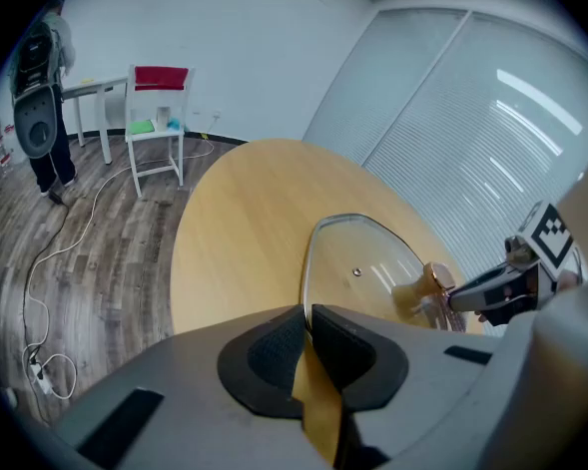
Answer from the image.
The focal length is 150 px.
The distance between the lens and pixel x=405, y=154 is 74.0 centimeters.
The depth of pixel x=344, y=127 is 115.7 centimeters.
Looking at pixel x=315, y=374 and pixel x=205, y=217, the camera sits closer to pixel x=315, y=374.
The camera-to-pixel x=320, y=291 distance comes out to 14.1 centimeters.
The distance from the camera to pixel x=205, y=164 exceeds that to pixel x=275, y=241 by 117.5 centimeters.
